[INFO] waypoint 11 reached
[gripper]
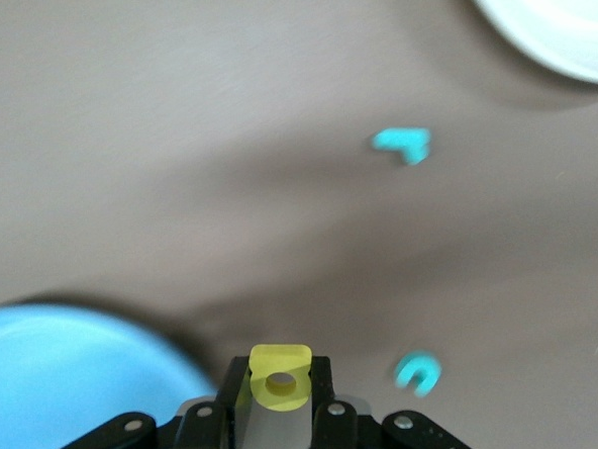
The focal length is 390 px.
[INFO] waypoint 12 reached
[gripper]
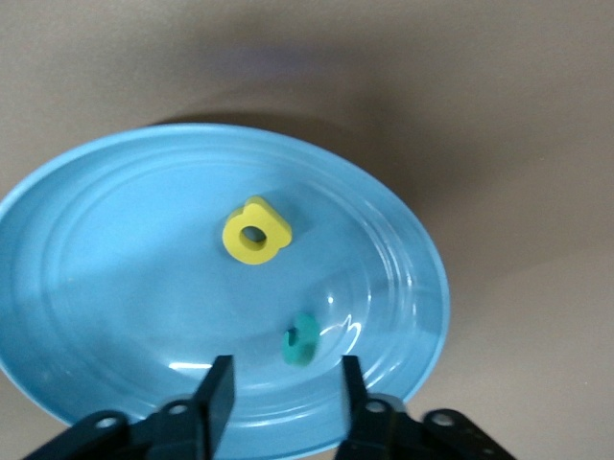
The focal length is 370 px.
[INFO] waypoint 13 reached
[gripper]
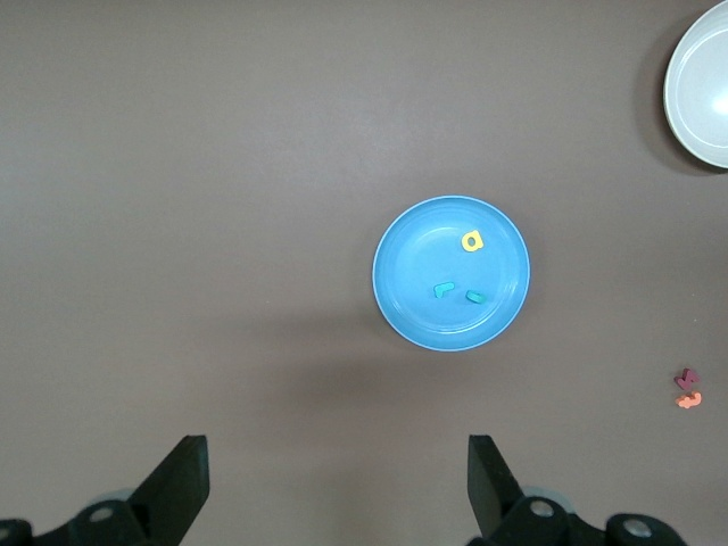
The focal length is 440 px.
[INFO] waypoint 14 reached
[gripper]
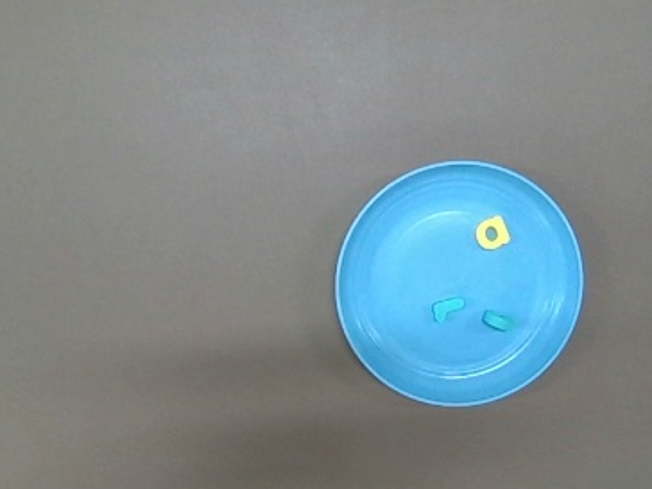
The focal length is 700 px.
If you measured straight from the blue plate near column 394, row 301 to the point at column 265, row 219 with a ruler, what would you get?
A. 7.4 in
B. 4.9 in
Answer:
B
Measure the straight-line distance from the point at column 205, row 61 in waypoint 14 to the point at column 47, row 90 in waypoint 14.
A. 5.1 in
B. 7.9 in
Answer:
A
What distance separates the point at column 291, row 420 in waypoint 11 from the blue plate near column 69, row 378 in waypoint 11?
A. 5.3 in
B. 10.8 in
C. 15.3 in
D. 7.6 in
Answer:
A
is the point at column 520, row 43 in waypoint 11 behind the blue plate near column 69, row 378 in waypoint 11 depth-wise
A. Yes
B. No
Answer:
B
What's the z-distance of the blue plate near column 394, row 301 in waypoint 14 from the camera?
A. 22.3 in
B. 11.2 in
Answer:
A
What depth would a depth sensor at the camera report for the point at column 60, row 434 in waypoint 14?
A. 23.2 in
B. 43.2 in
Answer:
A
